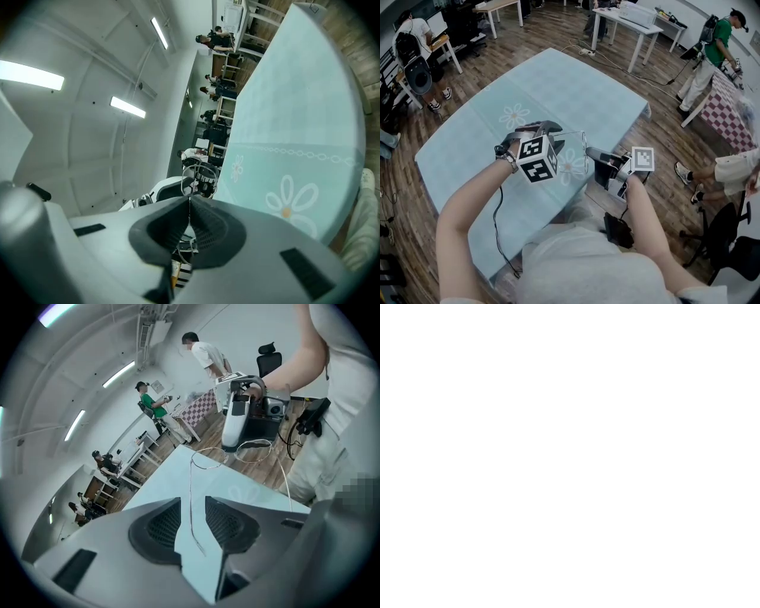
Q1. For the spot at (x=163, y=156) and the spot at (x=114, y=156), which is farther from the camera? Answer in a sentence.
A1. The spot at (x=163, y=156) is further away.

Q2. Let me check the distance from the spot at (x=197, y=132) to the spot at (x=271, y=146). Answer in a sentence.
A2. My estimate is 5.81 metres.

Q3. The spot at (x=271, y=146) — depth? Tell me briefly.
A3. Depth: 0.24 metres.

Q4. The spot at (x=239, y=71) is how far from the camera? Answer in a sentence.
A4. The camera is 3.56 metres from the spot at (x=239, y=71).

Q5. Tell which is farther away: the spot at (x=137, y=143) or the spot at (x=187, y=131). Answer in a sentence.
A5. The farther one is the spot at (x=187, y=131).

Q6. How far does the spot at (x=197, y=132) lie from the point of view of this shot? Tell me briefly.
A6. Estimated at 5.92 metres.

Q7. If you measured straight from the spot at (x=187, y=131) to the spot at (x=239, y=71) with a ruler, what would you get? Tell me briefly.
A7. approx 4.40 metres

